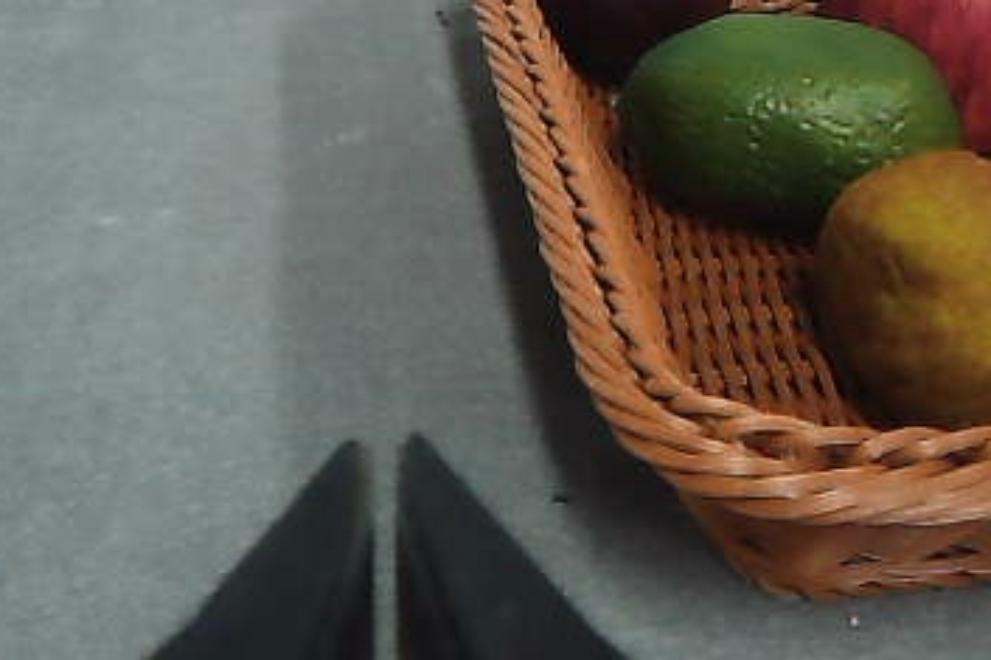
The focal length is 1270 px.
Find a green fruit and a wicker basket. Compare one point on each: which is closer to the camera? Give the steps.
Green fruit: pixel (753, 113), depth ≈ 31.3 cm
Wicker basket: pixel (773, 436), depth ≈ 20.8 cm
Depths: 20.8 < 31.3
Closer to the camera: wicker basket
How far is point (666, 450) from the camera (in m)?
0.212
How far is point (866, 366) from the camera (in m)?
0.278
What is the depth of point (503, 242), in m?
0.356
